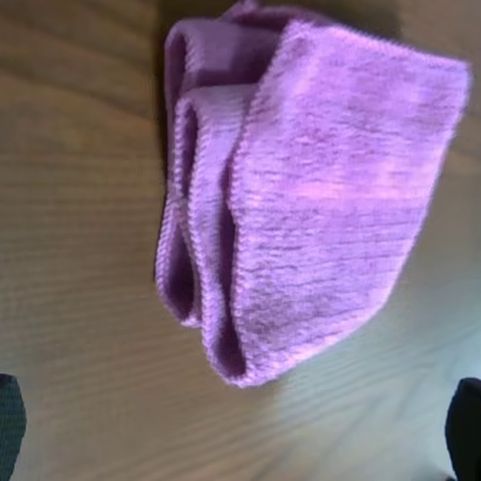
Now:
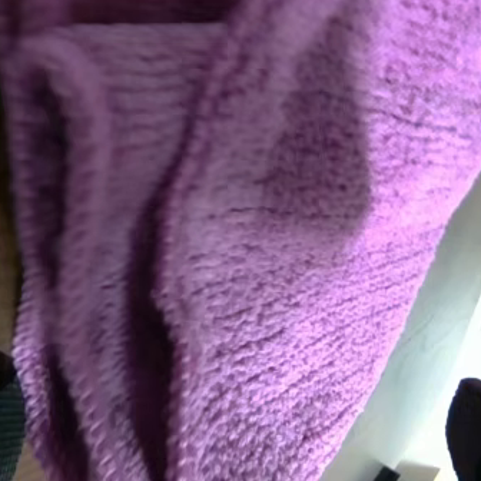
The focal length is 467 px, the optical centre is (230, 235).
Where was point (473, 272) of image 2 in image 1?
out of view
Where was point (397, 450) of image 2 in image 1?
hidden
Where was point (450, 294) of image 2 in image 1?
out of view
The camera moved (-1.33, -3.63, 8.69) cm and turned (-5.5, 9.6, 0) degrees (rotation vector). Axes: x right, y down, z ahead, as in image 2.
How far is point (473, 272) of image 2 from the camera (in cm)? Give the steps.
In image 1: out of view, so can't triangulate
Depth ≈ 62.6 cm
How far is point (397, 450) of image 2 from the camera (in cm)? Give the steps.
In image 1: hidden, so can't triangulate
Depth ≈ 62.0 cm
